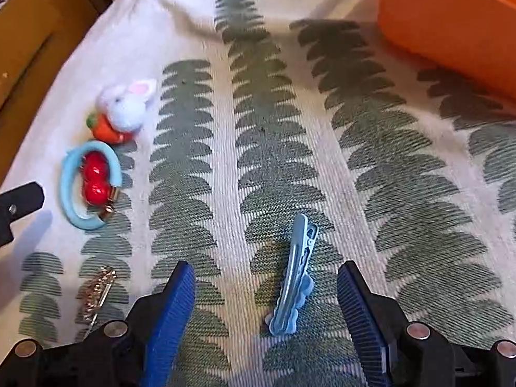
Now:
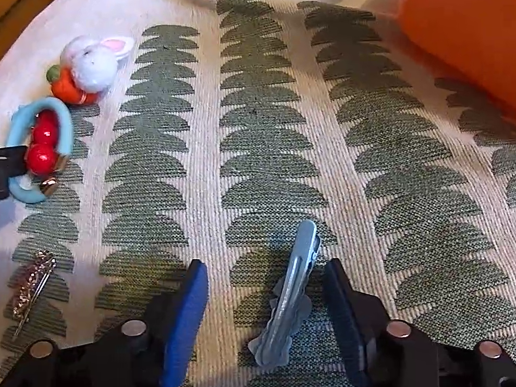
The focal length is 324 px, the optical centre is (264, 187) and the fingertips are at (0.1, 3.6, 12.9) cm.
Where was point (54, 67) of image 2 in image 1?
[92, 115]
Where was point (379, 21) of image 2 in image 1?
[363, 27]
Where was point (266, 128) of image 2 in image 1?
[273, 143]
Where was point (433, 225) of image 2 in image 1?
[414, 207]
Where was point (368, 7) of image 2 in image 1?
[353, 14]
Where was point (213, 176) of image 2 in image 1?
[233, 189]
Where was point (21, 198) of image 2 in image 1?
[81, 226]
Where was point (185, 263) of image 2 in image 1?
[216, 260]
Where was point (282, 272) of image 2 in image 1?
[288, 259]
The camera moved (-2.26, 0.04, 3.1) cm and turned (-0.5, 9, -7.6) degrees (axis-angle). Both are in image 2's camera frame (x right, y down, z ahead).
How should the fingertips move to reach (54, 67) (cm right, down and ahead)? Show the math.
Match in image 1: (92, 115)
Lens distortion: too large to triangulate
Estimated depth ≈ 15.9 cm
Right of the camera ≈ -13.0 cm
Down from the camera ≈ -7.4 cm
From the fingertips = (right, down, depth) − fingertips = (-13.0, -7.4, 15.9) − (0.1, 3.6, 12.9) = (-13.1, -11.0, 3.0) cm
Would the fingertips close on that exact spot? no
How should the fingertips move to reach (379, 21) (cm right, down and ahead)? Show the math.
Match in image 1: (363, 27)
Lens distortion: noticeable, but triangulation still works here
Without the rotation = (363, 27) rotated by (0.5, -9, 7.6) degrees = (329, 41)
Shift in x = 329 − 379 = -50 px
Pixels from centre = 329 − 264 = 65 px
Depth = (focal length × move right − pixels from centre × move ahead) / shift = (324 × (-2.26) − 65 × 3.1) / (-50) = (-732.24 − 201.5) / (-50) = -933.74 / (-50) = 18.7 cm
Right of the camera ≈ 7.7 cm
Down from the camera ≈ -11.1 cm
From the fingertips = (right, down, depth) − fingertips = (7.7, -11.1, 18.7) − (0.1, 3.6, 12.9) = (7.6, -14.7, 5.8) cm
Would the fingertips close on that exact spot? no
